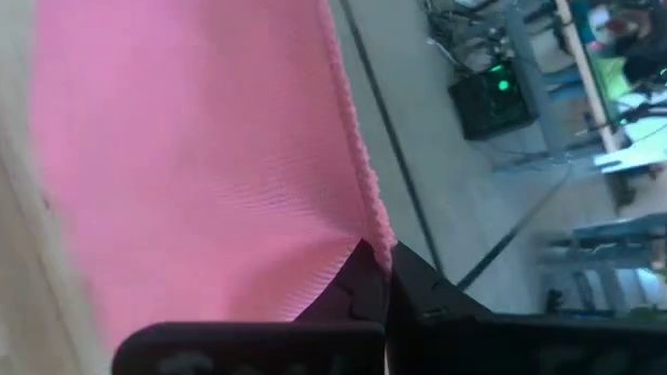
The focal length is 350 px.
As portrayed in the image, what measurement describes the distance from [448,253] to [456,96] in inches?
47.01

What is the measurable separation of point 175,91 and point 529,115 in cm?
259.2

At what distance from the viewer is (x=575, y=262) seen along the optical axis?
289.2 cm

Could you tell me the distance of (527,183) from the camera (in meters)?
3.208

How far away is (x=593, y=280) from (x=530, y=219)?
723mm

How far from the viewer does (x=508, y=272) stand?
258.9cm

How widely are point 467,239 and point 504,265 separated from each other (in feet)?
1.677

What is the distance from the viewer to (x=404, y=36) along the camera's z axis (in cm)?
239.9

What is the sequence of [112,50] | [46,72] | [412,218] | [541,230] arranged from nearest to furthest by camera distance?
[112,50], [46,72], [412,218], [541,230]

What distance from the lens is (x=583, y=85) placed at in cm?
239.2

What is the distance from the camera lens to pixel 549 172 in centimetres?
362.0

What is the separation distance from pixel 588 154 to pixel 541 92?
58.8cm

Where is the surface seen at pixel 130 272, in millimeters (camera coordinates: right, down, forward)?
(-160, 67, 275)

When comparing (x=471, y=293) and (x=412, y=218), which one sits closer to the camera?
(x=412, y=218)

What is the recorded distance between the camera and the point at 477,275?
2310 millimetres

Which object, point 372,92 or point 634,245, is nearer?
point 372,92

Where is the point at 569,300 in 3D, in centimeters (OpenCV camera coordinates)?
(210.6, 100.5, 304.9)

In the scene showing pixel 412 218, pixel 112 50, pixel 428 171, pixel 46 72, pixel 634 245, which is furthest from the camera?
pixel 634 245

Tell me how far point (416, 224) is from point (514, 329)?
203.2 centimetres

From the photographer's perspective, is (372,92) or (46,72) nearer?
(46,72)

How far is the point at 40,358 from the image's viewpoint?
268 millimetres

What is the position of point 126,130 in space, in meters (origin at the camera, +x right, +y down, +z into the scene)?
(-0.161, -0.044, 0.272)

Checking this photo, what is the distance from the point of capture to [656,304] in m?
2.734
